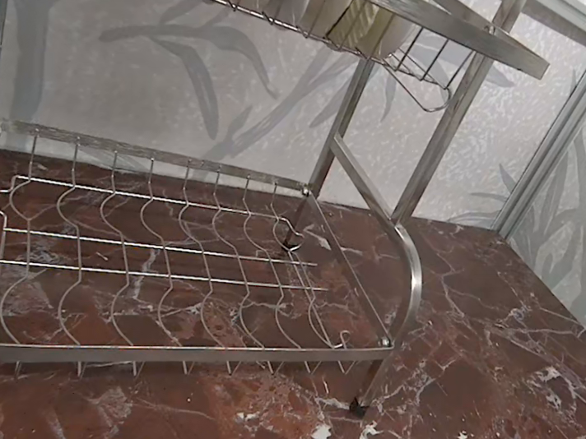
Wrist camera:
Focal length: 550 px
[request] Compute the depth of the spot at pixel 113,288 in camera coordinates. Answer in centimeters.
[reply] Somewhere near 53.5 cm.
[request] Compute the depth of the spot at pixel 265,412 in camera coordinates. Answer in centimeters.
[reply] Somewhere near 47.8 cm.
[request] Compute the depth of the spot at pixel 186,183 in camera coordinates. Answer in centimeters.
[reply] Somewhere near 72.9 cm.
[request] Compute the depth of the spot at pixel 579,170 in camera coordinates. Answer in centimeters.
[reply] Somewhere near 93.4 cm.
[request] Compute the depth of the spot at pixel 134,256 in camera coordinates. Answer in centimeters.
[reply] Somewhere near 58.2 cm.
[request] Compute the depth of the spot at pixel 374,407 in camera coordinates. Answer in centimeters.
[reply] Somewhere near 52.5 cm.
